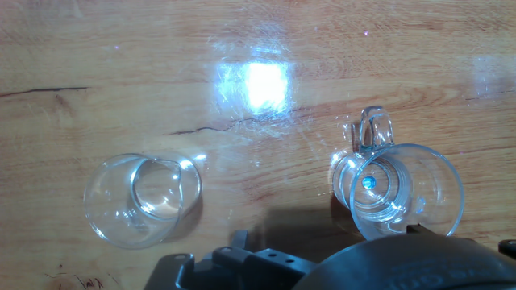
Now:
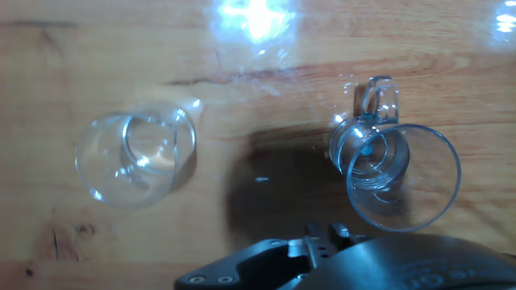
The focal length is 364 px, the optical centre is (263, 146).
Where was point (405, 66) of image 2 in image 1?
[396, 101]
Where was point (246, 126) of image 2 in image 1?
[249, 168]
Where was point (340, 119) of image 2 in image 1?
[340, 155]
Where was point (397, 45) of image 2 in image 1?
[386, 82]
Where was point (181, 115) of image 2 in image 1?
[186, 161]
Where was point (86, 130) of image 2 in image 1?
[95, 184]
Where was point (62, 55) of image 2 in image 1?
[74, 114]
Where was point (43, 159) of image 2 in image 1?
[52, 216]
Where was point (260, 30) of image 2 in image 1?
[256, 79]
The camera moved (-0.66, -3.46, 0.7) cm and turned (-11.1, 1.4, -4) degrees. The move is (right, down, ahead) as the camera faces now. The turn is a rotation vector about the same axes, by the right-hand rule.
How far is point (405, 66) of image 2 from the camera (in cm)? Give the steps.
Match in image 1: (396, 101)
Lens distortion: small
Without the rotation = (396, 101) rotated by (11.1, -1.4, 4) degrees = (397, 37)
Parallax in y = 37 - 66 = -29 px
Pixels from centre = 37 - 146 = -109 px
Depth = (focal length · move down - pixels from centre · move ahead) / parallax = (364 · (-3.46) - (-109) · 0.7) / (-29) = (-1259.44 - (-76.3)) / (-29) = -1183.14 / (-29) = 40.8 cm
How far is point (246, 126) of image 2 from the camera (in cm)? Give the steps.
Match in image 1: (249, 168)
Lens distortion: small
Without the rotation = (249, 168) rotated by (11.1, -1.4, 4) degrees = (241, 96)
Parallax in y = 96 - 126 = -30 px
Pixels from centre = 96 - 146 = -50 px
Depth = (focal length · move down - pixels from centre · move ahead) / parallax = (364 · (-3.46) - (-50) · 0.7) / (-30) = (-1259.44 - (-35)) / (-30) = -1224.44 / (-30) = 40.8 cm
